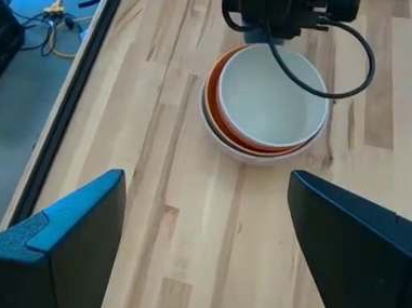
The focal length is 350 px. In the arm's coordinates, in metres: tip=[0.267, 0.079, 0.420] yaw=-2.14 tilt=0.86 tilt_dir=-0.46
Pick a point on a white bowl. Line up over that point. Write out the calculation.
White bowl: pixel (269, 101)
Where the gripper would land: (219, 290)
Offset right in the image: about 0.088 m
Offset up in the image: about 0.241 m
Image right, in the arm's axes = (cos(yaw), sin(yaw)) = (cos(-2.14), sin(-2.14)) = (-0.539, -0.842)
Image up, in the arm's axes = (-sin(yaw), cos(yaw)) = (0.842, -0.539)
Move = offset right * image right + offset up * image up = 0.088 * (-0.539, -0.842) + 0.241 * (0.842, -0.539) = (0.155, -0.204) m
Target = tip + move = (0.267, 0.079) + (0.155, -0.204) = (0.422, -0.125) m
Length of the move = sqrt(0.155^2 + (-0.204)^2) = 0.256 m
Lined up before the move (within 0.02 m)? 0.256 >= 0.02, so no
